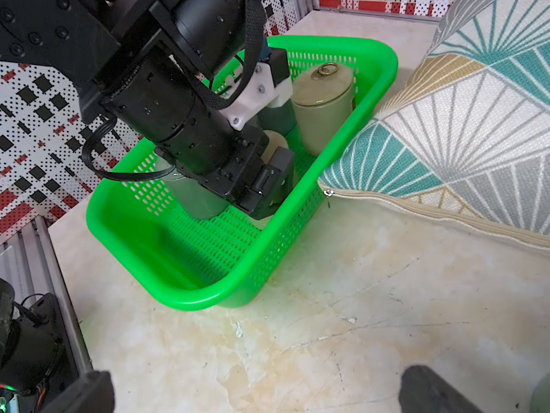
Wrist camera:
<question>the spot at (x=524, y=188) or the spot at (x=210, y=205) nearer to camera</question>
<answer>The spot at (x=524, y=188).</answer>
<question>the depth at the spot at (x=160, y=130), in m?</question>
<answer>0.231 m.</answer>
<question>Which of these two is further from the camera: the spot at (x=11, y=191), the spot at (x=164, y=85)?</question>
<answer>The spot at (x=11, y=191).</answer>
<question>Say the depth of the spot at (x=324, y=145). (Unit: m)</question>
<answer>0.423 m.</answer>
